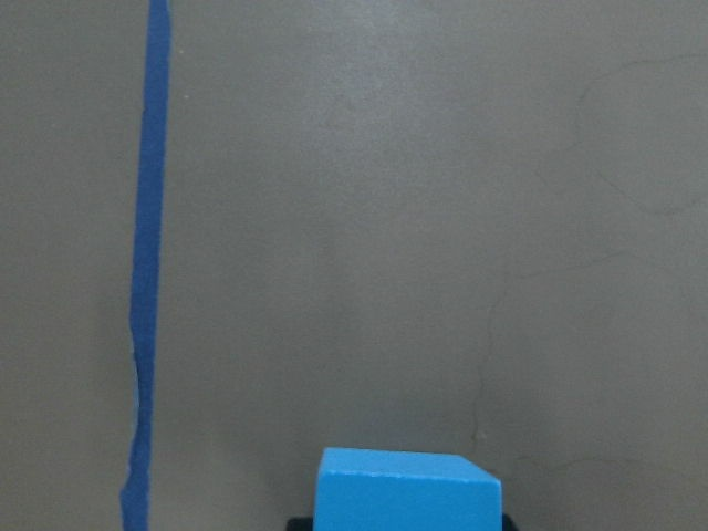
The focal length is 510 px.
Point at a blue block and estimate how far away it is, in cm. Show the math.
Position in the image: (370, 489)
Opposite edges: (316, 489), (500, 489)
Size in the image = 500 − 316 = 184 px
Actual size ≈ 4.8 cm
Distance from the camera = focal length × actual size / size in the image = 510 × 4.8 / 184 = 13.3 cm
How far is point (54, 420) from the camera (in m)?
0.18
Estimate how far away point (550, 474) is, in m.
0.18
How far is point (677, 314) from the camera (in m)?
0.20
